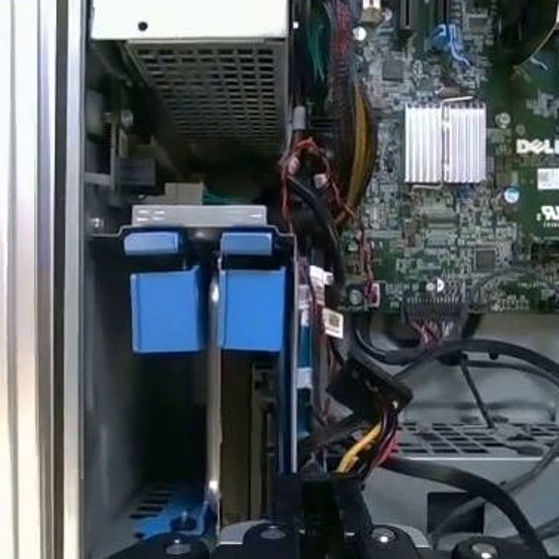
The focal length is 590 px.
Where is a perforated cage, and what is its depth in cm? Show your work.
Pixel: (224, 91)
Edges: (159, 97), (285, 97)
Apparent size = 285 - 159 = 126 px
Physical size ≈ 5.0 cm
Depth = focal length · physical size / apparent size = 590 · 5.0 / 126 = 23.4 cm
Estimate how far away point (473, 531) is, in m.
0.245
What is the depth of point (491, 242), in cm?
32.7
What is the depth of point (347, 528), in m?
0.114
